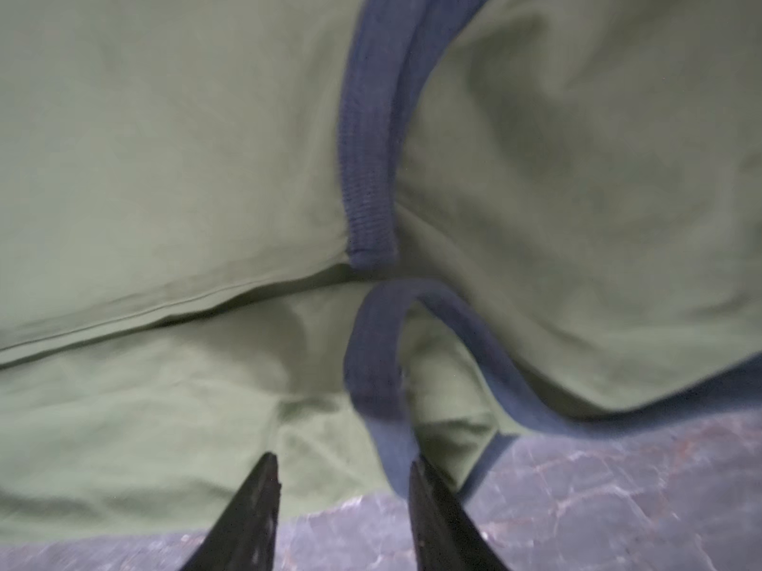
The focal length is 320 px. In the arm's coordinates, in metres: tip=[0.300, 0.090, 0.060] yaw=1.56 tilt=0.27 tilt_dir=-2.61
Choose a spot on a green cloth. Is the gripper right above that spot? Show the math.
Green cloth: pixel (125, 185)
Spot straight below the gripper: (358, 385)
Error right in the image ~ -0.096 m
Error up in the image ~ 0.078 m
Image right, in the arm's axes = (cos(yaw), sin(yaw)) = (cos(1.56), sin(1.56)) = (0.011, 1.000)
Image up, in the arm's axes = (-sin(yaw), cos(yaw)) = (-1.000, 0.011)
Move = error right * image right + error up * image up = -0.096 * (0.011, 1.000) + 0.078 * (-1.000, 0.011) = (-0.079, -0.095) m
New position = tip + move = (0.300, 0.090) + (-0.079, -0.095) = (0.221, -0.005) m
Length of the move = sqrt((-0.079)**2 + (-0.095)**2) = 0.124 m
Lined up (within 0.02 m)? 0.124 >= 0.02, so no
